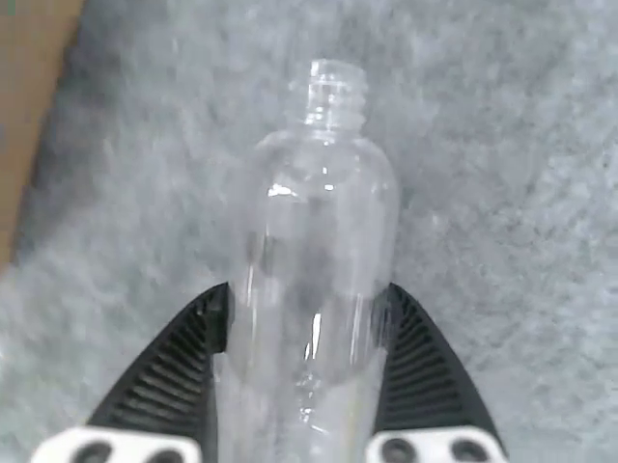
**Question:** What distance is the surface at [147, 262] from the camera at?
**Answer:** roughly 12.9 cm

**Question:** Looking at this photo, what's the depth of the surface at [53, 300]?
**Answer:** roughly 12.9 cm

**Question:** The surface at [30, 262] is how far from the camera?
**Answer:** roughly 12.6 cm

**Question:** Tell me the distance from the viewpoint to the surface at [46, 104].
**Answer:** roughly 11.8 cm

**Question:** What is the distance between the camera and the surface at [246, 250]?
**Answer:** roughly 12.6 cm

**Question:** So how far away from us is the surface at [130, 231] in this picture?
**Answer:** roughly 12.7 cm

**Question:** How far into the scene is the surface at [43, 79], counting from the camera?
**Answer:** roughly 11.4 cm

